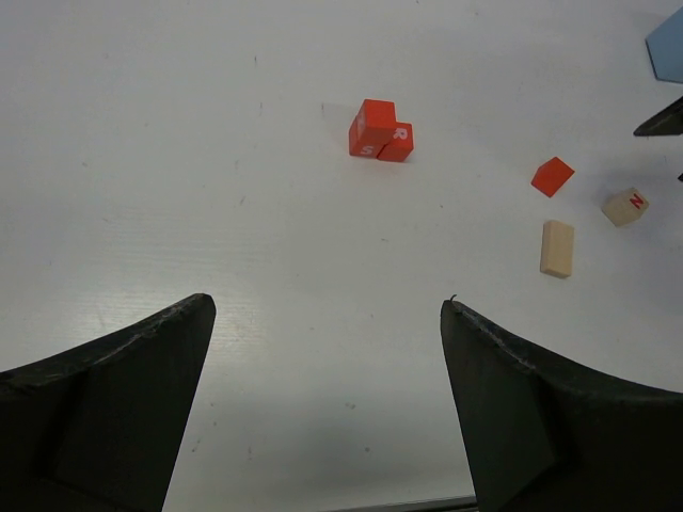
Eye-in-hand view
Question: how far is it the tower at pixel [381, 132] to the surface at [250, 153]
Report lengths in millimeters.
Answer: approx. 128 mm

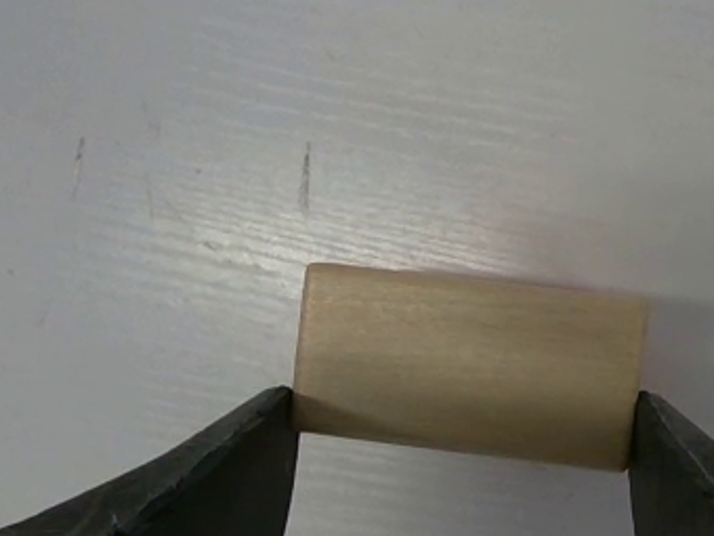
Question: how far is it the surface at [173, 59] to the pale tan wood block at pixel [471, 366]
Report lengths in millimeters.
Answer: approx. 138 mm

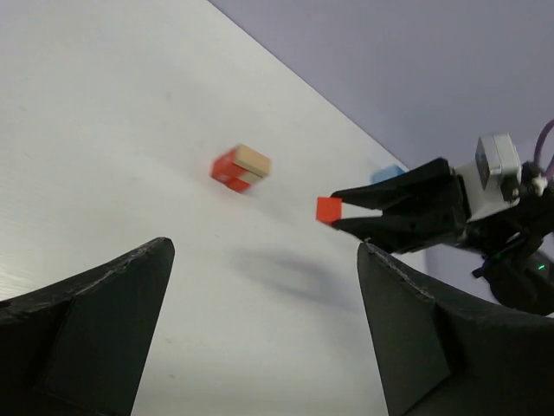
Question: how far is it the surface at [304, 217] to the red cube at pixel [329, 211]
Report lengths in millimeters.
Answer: approx. 289 mm

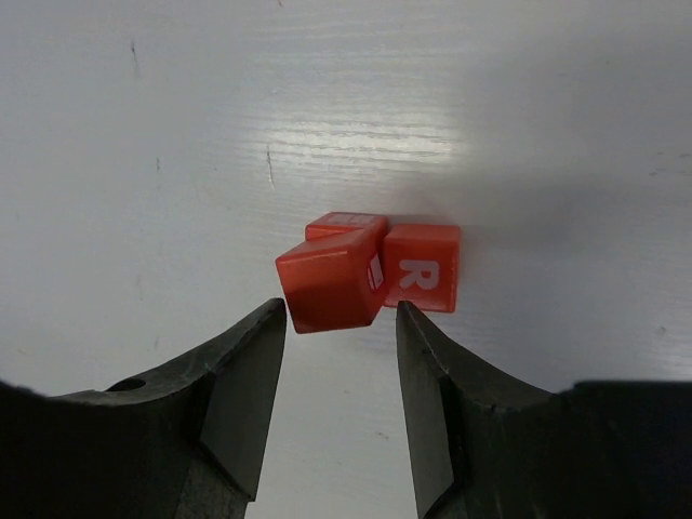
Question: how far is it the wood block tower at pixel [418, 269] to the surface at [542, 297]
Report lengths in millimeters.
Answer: approx. 62 mm

